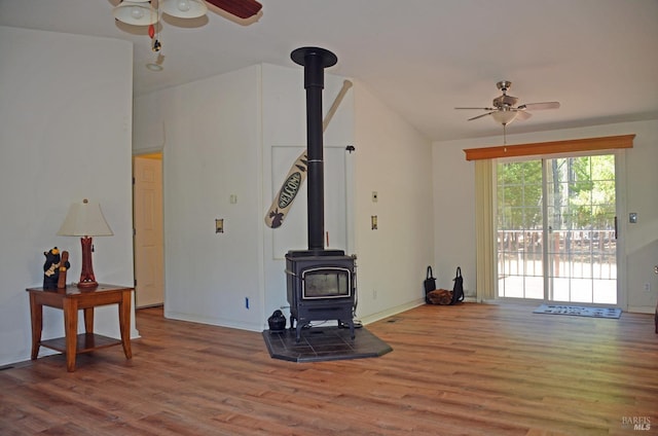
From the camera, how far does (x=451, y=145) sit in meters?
7.18

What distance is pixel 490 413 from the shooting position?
2809 millimetres

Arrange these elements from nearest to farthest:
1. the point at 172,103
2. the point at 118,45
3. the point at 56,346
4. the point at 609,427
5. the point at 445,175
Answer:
1. the point at 609,427
2. the point at 56,346
3. the point at 118,45
4. the point at 172,103
5. the point at 445,175

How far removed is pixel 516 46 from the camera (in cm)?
425

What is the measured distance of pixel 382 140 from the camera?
5.93m

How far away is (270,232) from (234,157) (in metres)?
0.92

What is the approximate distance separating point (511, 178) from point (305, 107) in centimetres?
333

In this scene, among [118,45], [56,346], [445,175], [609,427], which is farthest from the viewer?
[445,175]

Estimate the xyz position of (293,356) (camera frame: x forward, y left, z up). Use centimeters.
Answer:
(399, 29, -113)

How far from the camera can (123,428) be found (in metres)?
2.68

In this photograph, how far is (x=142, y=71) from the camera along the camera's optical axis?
5316mm

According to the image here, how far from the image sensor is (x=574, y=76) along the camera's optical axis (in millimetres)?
4805

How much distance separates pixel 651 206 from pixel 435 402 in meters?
4.52

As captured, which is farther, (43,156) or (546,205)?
(546,205)

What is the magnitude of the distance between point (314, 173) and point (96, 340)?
2393 millimetres

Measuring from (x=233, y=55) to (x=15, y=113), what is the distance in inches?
77.7

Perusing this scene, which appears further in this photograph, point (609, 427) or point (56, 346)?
point (56, 346)

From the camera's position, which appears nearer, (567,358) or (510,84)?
(567,358)

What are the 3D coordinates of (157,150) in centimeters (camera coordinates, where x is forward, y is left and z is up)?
(596, 209, 82)

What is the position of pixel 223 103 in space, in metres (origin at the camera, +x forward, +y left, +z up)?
(5.38, 1.16, 1.26)

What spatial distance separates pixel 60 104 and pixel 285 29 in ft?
6.88

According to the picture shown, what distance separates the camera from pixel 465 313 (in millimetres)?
6062

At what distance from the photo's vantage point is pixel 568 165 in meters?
6.45
